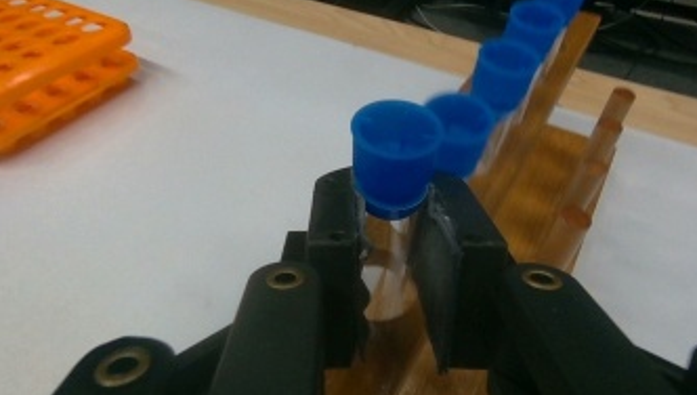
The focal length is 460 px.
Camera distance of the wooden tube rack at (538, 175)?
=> 24.7 cm.
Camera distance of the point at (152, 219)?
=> 24.8 cm.
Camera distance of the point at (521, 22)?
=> 13.5 cm.
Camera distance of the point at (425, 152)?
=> 6.7 cm.
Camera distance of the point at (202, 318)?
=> 20.6 cm.
